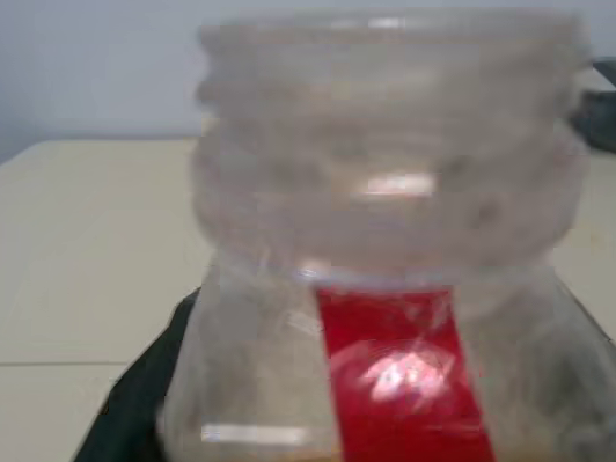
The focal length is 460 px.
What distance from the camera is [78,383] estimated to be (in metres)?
0.21

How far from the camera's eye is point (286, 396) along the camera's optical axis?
78 mm

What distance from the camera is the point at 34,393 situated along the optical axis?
0.687 feet

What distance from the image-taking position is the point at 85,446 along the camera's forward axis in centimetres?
6.3

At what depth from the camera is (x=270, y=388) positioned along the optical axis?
80 mm

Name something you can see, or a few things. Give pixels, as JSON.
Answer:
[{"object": "red strip", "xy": [408, 422]}]

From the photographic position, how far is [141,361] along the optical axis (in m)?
0.07

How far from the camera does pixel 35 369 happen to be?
22.3 cm

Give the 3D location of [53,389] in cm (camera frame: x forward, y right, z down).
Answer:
(21.0, -11.6, 7.3)

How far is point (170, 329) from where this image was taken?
8.9 cm
